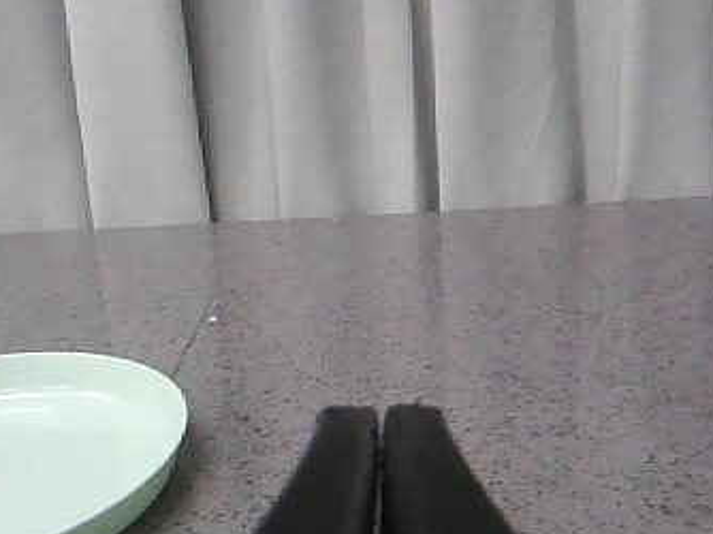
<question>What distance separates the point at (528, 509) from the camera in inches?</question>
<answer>The camera is separated from the point at (528, 509) by 15.5 inches.</answer>
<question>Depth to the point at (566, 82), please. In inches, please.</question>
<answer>From the lens, the point at (566, 82) is about 30.6 inches away.</answer>
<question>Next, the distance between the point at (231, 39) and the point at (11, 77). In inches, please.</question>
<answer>distance from the point at (231, 39) to the point at (11, 77) is roughly 6.4 inches</answer>
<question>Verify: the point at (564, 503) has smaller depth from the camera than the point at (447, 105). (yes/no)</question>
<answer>yes</answer>
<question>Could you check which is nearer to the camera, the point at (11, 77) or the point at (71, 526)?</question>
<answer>The nearer to the camera, of the point at (11, 77) and the point at (71, 526), is the point at (71, 526).</answer>
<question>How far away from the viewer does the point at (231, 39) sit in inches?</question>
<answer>The camera is separated from the point at (231, 39) by 30.0 inches.</answer>
